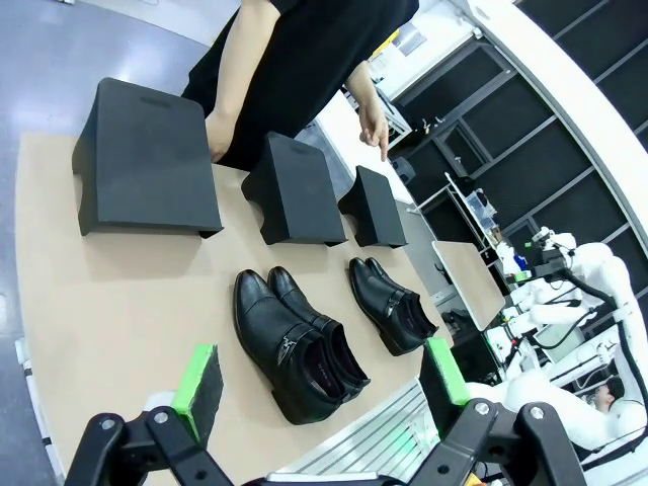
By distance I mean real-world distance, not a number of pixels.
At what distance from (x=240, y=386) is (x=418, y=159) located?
5007 mm

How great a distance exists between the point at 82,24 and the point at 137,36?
1.624 ft

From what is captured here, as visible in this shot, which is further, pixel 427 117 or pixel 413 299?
pixel 427 117

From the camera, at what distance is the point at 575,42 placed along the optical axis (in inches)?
126.09

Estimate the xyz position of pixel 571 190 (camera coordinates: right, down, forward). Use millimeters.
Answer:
(3018, -703, 3726)

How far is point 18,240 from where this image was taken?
35.3 cm

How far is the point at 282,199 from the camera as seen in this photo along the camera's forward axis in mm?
727

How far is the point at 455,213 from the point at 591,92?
2.500 m

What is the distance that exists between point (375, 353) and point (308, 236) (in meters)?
0.311

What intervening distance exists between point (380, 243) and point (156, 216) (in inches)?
27.67

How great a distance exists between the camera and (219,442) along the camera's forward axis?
42.6 cm

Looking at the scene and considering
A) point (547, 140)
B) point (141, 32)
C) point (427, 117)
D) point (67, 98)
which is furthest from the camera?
point (427, 117)

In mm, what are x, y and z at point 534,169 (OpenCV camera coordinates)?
(2637, -990, 4013)

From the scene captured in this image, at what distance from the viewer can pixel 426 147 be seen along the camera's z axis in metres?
4.938

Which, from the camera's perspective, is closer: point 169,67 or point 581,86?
point 169,67

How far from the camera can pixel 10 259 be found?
96.6 cm

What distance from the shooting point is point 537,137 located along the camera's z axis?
3.920 meters

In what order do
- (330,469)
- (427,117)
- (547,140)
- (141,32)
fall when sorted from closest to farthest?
(330,469), (141,32), (547,140), (427,117)

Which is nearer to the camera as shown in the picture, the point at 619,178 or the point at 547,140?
the point at 619,178

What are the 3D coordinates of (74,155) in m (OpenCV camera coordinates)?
(-0.389, -0.146, 0.469)

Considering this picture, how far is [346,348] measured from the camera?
0.600m

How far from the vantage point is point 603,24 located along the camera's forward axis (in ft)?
9.449

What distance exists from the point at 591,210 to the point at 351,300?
13.813 ft
